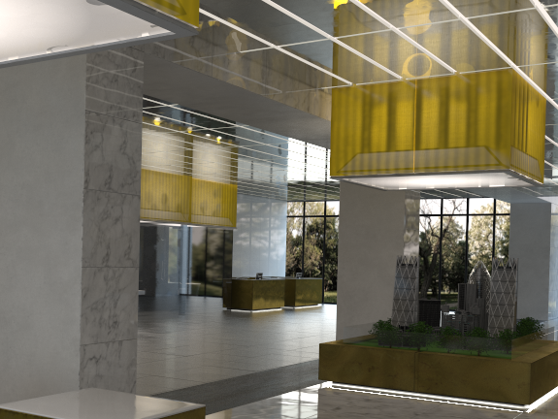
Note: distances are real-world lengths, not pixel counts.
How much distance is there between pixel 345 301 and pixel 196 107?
9071mm

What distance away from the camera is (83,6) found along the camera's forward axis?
212 inches

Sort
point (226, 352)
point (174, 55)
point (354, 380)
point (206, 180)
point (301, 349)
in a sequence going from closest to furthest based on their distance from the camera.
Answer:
1. point (174, 55)
2. point (354, 380)
3. point (226, 352)
4. point (301, 349)
5. point (206, 180)

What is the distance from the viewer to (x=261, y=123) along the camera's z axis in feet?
60.4

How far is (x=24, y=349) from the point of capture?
418 inches

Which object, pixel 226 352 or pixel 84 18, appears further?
pixel 226 352

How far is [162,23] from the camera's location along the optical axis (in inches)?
230

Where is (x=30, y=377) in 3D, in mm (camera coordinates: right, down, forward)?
(-3159, 2224, 10549)

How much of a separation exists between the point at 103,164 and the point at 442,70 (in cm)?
763

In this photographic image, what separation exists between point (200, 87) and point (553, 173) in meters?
23.5

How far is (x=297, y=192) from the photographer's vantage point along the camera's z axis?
44.8 m

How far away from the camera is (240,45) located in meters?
13.8

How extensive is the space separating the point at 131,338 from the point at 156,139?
1359cm

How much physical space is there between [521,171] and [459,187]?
2.71 m

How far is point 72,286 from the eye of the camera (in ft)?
34.0

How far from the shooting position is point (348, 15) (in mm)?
12488

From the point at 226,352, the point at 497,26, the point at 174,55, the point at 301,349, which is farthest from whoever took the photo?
the point at 301,349

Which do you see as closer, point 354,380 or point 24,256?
point 24,256

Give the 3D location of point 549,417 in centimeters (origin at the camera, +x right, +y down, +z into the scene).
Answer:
(426, 350, 1578)

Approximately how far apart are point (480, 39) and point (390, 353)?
6.14 m

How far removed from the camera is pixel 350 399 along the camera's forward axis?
53.1 feet

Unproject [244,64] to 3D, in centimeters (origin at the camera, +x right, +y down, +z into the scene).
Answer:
(-59, -243, 1465)
